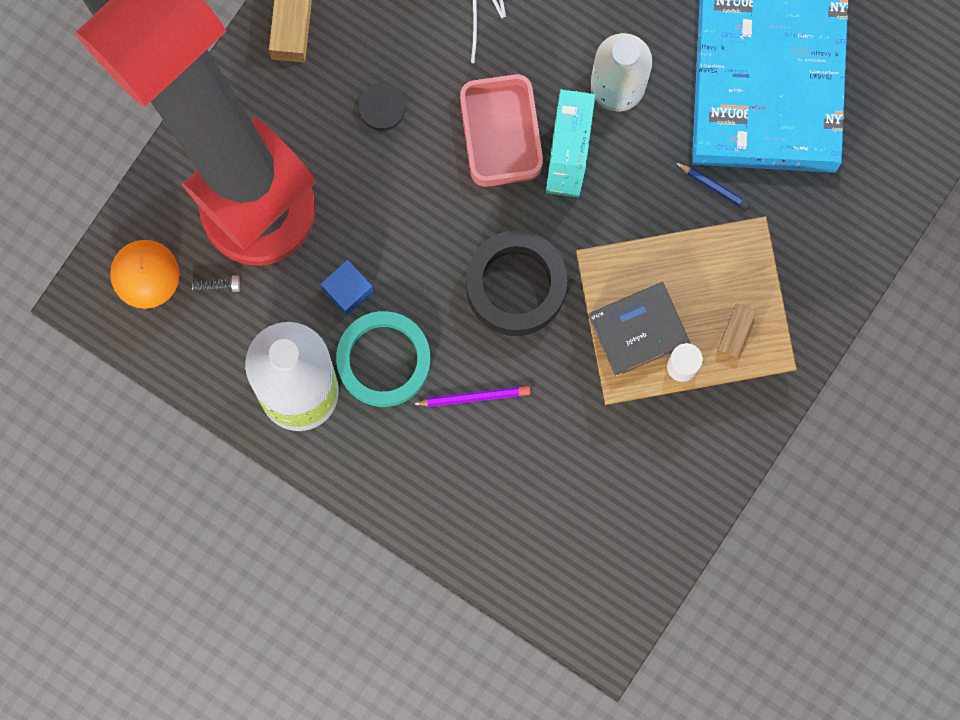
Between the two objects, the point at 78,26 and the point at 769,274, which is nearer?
the point at 769,274

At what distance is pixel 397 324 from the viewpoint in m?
3.378

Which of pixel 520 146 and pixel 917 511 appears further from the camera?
pixel 917 511

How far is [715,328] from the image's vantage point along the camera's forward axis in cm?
334.2

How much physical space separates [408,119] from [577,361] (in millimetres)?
333

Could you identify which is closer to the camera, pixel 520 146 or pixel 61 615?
pixel 520 146

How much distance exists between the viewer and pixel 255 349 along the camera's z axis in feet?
10.319

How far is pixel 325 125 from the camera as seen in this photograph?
11.258 ft

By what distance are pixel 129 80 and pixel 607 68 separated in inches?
26.01

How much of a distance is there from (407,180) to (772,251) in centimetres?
41.7

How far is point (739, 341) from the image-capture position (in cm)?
332.1

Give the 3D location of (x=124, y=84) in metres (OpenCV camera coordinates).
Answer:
(-0.336, -0.260, 2.883)

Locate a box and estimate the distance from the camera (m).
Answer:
(570, 143), 3.249 m

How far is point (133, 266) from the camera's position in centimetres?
333.8

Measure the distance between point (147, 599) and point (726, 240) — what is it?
116.1cm

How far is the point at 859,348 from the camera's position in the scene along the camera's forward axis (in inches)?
165.15

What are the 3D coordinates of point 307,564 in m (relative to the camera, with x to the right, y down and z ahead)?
(-0.235, 0.278, 4.149)

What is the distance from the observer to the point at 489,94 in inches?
135.22
